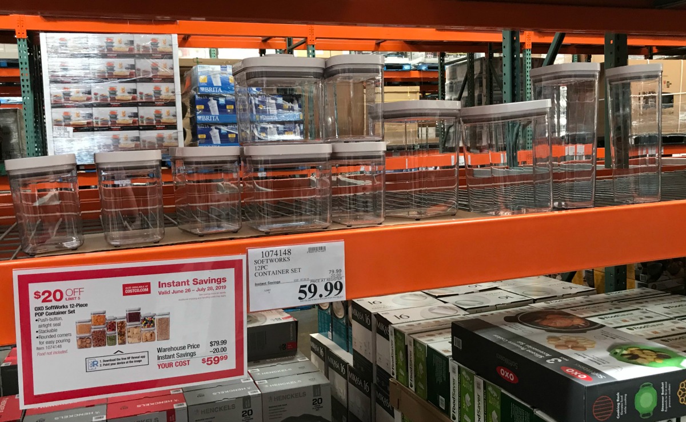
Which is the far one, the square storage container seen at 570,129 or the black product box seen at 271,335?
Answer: The black product box
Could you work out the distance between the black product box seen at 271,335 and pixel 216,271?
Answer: ~0.99 m
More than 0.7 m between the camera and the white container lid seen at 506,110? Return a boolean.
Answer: True
